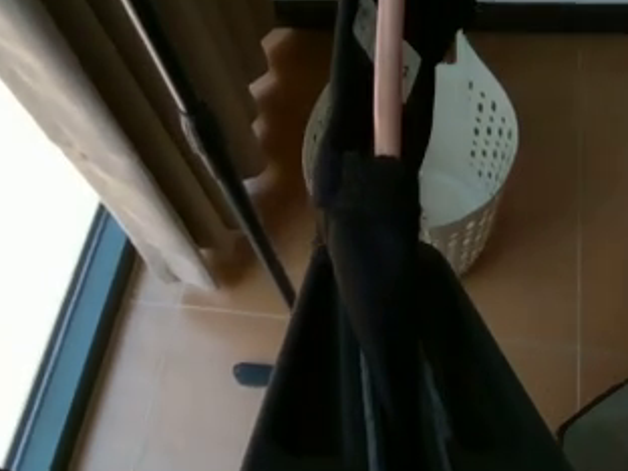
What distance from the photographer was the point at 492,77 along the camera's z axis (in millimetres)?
1176

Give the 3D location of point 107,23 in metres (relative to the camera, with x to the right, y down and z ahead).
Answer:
(-0.267, -0.274, 0.872)

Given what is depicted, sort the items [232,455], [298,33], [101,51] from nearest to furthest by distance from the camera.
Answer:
[101,51] < [232,455] < [298,33]

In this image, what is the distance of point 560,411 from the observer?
45.41 inches

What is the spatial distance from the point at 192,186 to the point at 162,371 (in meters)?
0.412

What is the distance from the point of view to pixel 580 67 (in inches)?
59.38

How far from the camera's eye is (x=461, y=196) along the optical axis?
4.578ft

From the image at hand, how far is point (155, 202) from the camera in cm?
109.1

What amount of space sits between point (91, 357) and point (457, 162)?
0.871 m

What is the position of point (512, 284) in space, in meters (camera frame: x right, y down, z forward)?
(0.395, 0.099, 1.292)

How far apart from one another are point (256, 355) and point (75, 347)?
38.7cm

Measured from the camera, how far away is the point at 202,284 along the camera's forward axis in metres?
1.384

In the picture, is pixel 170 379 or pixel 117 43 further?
pixel 170 379

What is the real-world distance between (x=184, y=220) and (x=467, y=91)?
58.5cm

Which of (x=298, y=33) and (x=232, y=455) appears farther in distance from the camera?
(x=298, y=33)

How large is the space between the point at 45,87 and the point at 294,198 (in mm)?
727

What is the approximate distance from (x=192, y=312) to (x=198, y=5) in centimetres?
62.5

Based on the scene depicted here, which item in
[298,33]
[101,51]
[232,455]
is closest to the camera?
[101,51]

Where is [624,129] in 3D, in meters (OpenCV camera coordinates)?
(0.671, -0.228, 1.411)

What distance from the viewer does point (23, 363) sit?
137.0cm

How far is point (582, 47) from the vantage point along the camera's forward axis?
60.39 inches

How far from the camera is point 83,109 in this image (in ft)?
2.878
